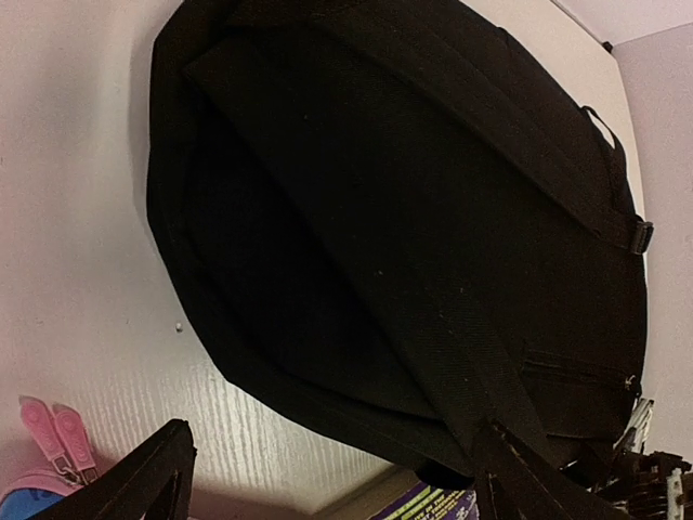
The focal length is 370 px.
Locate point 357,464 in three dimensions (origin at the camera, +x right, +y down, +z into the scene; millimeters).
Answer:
(13, 136, 211)

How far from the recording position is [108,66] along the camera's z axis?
14.6 cm

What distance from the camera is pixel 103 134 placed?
14.6 cm

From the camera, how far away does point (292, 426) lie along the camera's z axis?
192 millimetres

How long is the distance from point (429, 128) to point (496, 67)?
10.8 centimetres

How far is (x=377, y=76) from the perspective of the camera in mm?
155

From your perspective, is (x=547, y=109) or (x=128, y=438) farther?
(x=547, y=109)

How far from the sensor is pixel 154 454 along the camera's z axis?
0.069m

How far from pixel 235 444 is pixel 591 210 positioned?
0.988 ft

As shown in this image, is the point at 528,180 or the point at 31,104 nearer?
the point at 31,104

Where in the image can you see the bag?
[412,217]

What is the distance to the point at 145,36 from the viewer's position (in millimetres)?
154

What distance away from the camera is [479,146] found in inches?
7.30

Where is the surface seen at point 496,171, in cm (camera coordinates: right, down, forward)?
(8.9, -4.6, 19.1)

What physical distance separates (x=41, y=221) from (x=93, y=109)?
2.33 inches

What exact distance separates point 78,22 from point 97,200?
10.2cm

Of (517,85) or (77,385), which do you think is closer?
(77,385)

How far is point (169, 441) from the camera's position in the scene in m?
0.076
